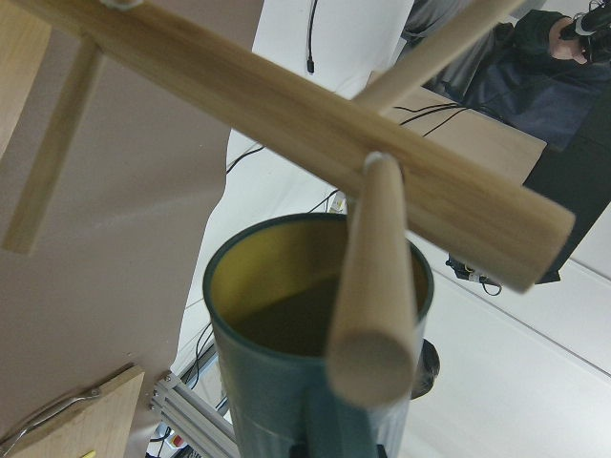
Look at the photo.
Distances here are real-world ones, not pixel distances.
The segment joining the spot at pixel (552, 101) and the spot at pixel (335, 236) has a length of 1251 mm.
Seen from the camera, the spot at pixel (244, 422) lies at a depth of 134 mm.
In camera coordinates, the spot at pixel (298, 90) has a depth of 129 mm.
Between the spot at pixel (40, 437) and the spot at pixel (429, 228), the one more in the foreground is the spot at pixel (429, 228).
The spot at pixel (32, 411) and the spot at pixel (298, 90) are 477 mm apart.
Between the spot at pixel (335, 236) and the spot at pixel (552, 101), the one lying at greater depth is the spot at pixel (552, 101).
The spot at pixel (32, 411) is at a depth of 448 mm.
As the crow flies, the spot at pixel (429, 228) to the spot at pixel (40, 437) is 507 mm.
